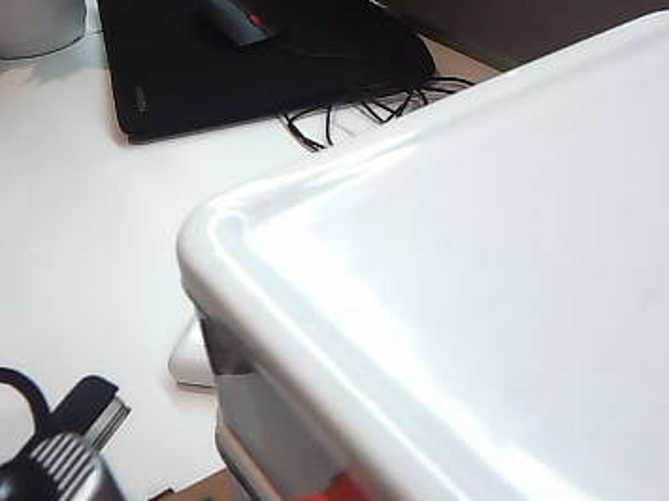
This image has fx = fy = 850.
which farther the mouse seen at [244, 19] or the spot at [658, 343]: mouse seen at [244, 19]
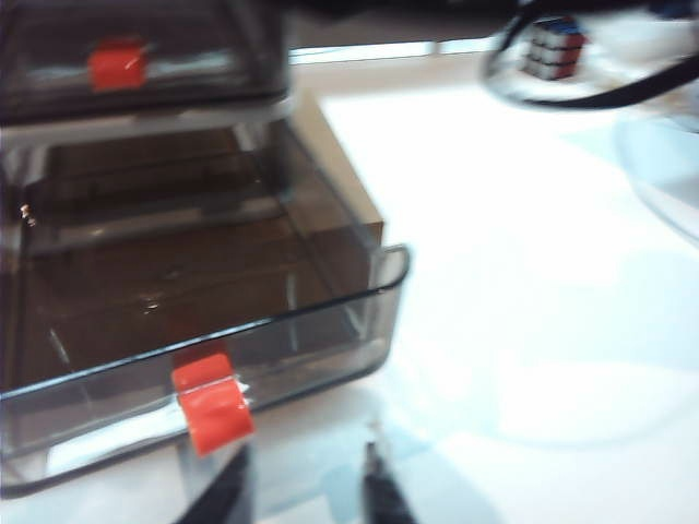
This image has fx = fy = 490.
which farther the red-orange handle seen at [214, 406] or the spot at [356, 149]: spot at [356, 149]
